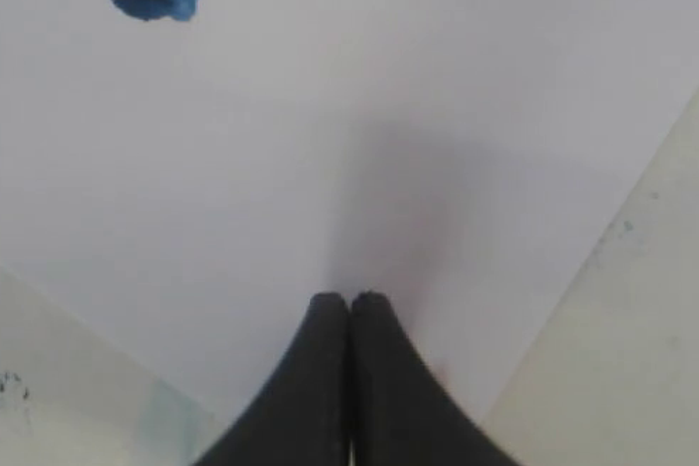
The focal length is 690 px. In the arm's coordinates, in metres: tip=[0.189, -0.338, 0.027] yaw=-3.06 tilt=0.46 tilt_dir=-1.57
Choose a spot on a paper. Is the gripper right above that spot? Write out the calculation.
Paper: at (436, 60)
Where the gripper would land: (345, 336)
Gap right in the image ≈ 0.018 m
Gap up in the image ≈ 0.053 m
Image right, in the arm's axes = (cos(yaw), sin(yaw)) = (cos(-3.06), sin(-3.06)) = (-0.997, -0.082)
Image up, in the arm's axes = (-sin(yaw), cos(yaw)) = (0.082, -0.997)
Move = gap right × image right + gap up × image up = 0.018 × (-0.997, -0.082) + 0.053 × (0.082, -0.997) = (-0.014, -0.054) m
New position = tip + move = (0.189, -0.338) + (-0.014, -0.054) = (0.175, -0.392) m
Distance to move = √((-0.014)² + (-0.054)²) = 0.056 m
Lined up (within 0.02 m)? 0.056 ≥ 0.02, so no
